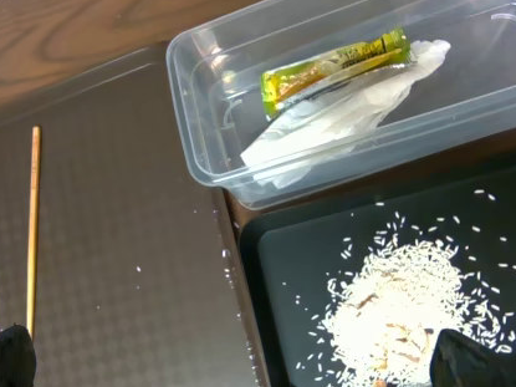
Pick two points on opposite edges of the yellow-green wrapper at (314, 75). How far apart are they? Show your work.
True size ≈ 13.3 cm
Edge pixels: (263, 97), (406, 37)
Size in the image = √((406 − 263)² + (97 − 37)²) = 155 px
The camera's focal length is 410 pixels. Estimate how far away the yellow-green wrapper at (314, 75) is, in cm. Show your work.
Depth = focal length × true size / size in the image = 410 × 13.3 / 155 = 35.2 cm
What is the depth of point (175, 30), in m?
0.44
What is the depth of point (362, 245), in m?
0.36
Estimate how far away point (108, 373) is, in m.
0.39
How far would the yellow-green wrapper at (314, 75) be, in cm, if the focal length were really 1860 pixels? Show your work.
Depth = focal length × true size / size in the image = 1860 × 13.3 / 155 = 159.6 cm
